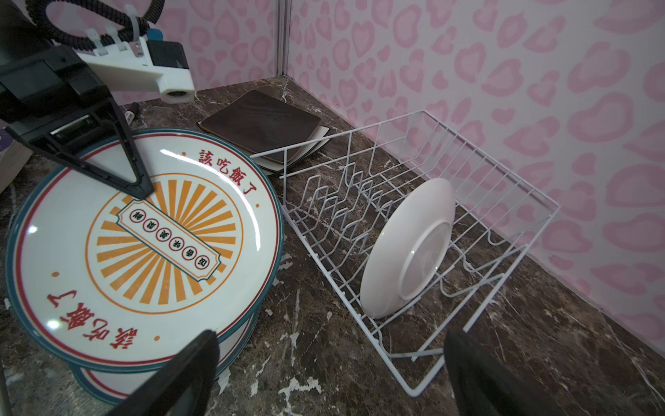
Operator: How far left or right of the fingertips is the round white plate at (x=407, y=254)? (Unit: inches) Answer in a sentence.
Robot: The left-right offset of the round white plate at (x=407, y=254) with respect to the end effector is 3.5 in to the right.
Operator: How far forward, along the gripper's axis, is the round white plate at (x=407, y=254) from the tips of the jaws? (Unit: inches) Answer in a sentence.
Robot: The forward offset of the round white plate at (x=407, y=254) from the gripper's fingertips along the gripper's pointing direction is 5.8 in.
